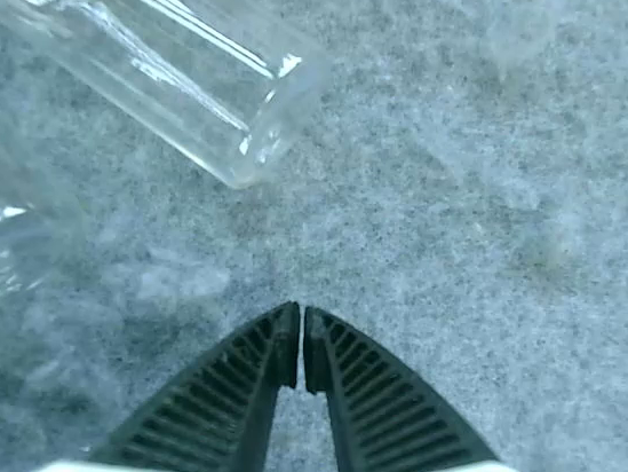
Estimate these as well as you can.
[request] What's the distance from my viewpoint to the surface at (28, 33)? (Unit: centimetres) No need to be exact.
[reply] ~15 centimeters
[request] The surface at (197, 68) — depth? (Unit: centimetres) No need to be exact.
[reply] ~15 centimeters
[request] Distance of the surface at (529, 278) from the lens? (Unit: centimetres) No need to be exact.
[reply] ~15 centimeters
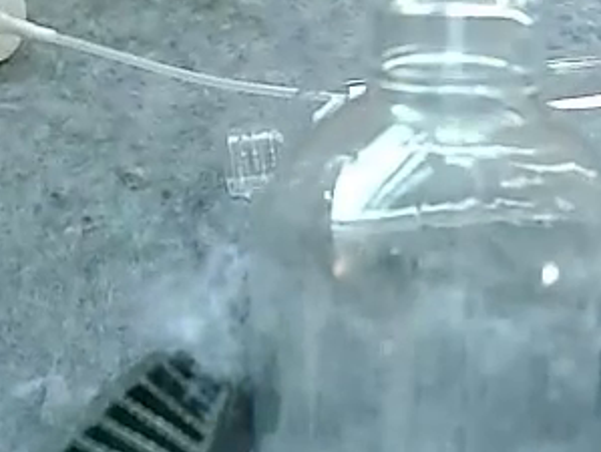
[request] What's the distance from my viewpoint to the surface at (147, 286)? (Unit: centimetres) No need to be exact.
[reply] ~23 centimeters
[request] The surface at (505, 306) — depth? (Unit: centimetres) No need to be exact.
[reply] ~10 centimeters
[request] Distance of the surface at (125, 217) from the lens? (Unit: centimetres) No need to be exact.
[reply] ~25 centimeters
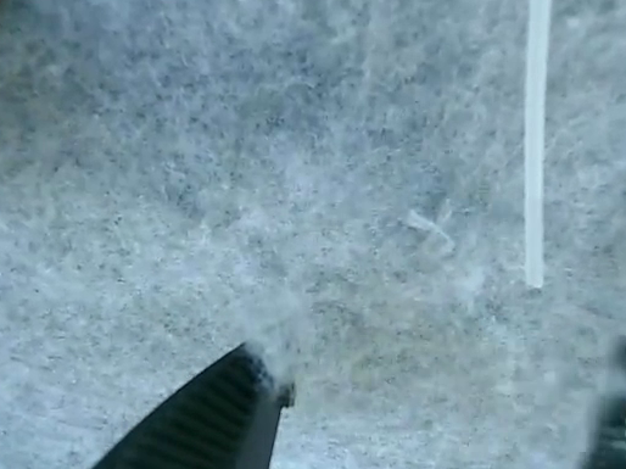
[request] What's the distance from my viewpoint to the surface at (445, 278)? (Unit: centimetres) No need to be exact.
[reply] ~14 centimeters
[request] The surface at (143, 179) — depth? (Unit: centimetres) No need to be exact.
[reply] ~14 centimeters
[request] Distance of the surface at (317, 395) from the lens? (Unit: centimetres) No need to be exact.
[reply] ~18 centimeters
